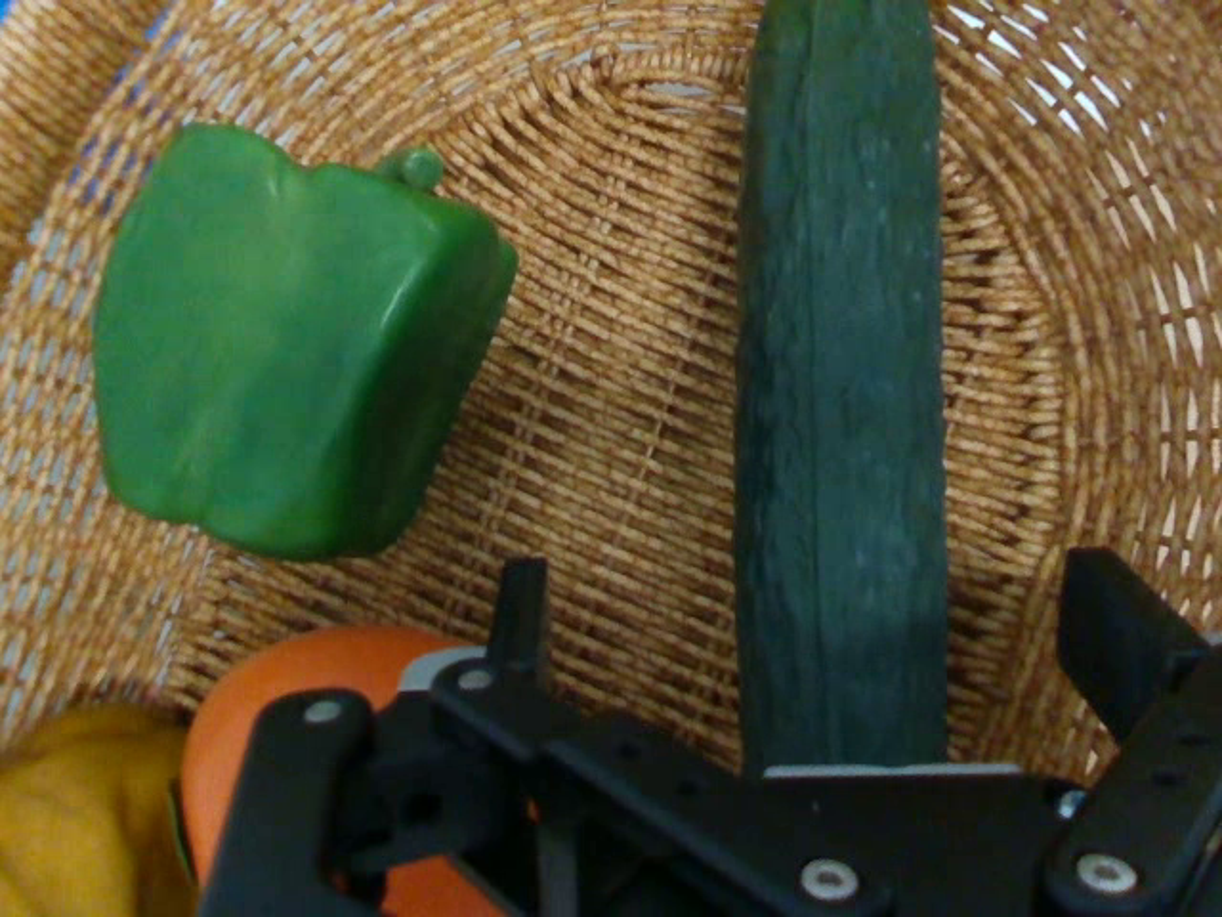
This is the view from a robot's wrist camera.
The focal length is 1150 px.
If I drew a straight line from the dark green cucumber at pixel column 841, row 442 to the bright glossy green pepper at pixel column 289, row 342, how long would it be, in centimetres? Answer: around 9.8 cm
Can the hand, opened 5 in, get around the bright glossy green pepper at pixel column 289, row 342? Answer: yes
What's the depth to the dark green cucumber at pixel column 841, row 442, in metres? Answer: around 0.196 m
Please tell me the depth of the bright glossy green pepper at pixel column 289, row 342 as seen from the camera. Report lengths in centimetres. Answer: around 20.6 cm
